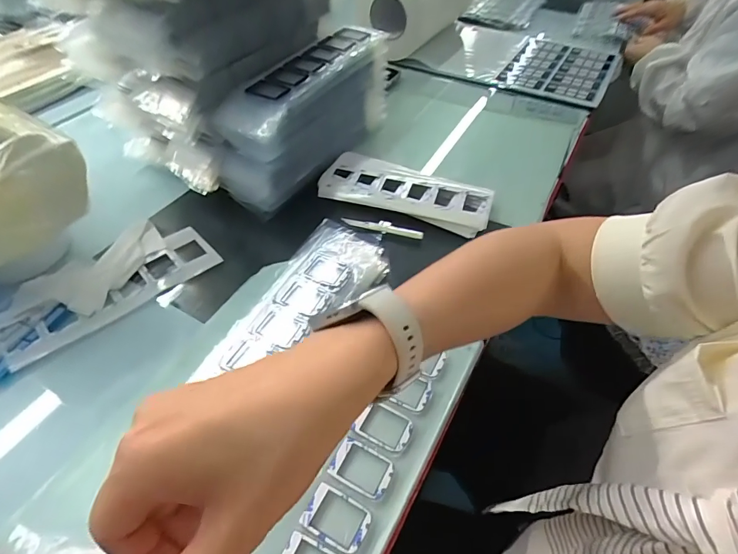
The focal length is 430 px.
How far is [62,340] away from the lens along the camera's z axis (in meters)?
0.46

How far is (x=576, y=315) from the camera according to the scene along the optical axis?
1.092 feet

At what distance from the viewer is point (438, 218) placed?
565 millimetres

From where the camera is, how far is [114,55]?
504 mm

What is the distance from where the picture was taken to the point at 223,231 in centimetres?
61.0

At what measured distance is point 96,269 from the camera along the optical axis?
1.660ft

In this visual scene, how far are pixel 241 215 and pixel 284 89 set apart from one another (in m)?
0.18

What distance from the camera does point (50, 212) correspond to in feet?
1.40

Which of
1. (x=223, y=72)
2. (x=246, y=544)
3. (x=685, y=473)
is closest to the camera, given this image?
(x=246, y=544)

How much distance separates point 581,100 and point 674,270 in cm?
74.5

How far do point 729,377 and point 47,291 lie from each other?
0.61m

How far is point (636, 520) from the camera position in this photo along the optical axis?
238mm

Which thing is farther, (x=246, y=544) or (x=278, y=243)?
(x=278, y=243)

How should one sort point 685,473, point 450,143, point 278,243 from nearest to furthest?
point 685,473, point 278,243, point 450,143

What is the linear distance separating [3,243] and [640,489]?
1.804ft

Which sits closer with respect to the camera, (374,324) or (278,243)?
(374,324)

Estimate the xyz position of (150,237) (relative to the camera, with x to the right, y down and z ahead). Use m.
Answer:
(-0.278, -0.050, 0.545)

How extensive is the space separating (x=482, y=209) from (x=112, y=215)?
74.7cm

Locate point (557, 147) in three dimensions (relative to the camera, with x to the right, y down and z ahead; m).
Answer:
(0.367, -0.253, 0.833)

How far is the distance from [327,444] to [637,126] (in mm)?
1279

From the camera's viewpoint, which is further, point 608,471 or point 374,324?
point 608,471

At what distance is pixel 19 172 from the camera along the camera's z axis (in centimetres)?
37.0

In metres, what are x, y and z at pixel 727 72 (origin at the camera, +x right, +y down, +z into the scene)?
(0.695, -0.397, 0.827)
